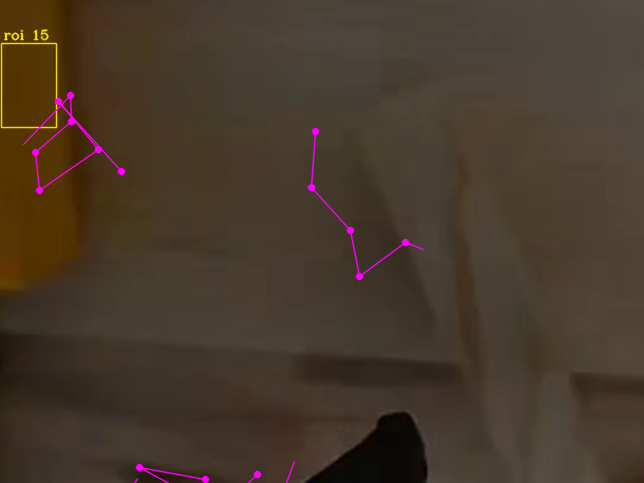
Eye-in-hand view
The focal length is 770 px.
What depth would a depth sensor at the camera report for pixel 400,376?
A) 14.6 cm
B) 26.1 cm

A

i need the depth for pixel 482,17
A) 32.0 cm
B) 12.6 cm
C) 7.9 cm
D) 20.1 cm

B

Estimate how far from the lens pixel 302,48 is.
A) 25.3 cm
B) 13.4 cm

B

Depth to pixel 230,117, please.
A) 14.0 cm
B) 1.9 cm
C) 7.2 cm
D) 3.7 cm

A

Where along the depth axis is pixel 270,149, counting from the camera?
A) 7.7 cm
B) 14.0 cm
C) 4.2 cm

B

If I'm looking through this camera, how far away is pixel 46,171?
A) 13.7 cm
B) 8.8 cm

A

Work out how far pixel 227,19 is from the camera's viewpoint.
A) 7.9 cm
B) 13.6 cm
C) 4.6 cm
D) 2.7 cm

B

